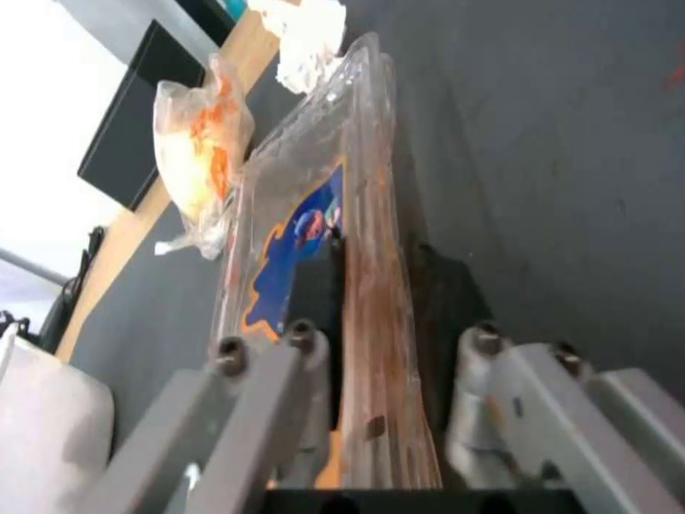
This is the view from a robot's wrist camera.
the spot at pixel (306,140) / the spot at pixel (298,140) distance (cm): 0.8
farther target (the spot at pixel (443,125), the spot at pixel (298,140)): spot at pixel (298,140)
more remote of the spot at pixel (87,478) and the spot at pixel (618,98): spot at pixel (87,478)
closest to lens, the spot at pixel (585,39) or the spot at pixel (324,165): spot at pixel (585,39)
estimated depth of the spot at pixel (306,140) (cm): 18.9
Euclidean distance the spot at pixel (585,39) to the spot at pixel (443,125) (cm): 5.8
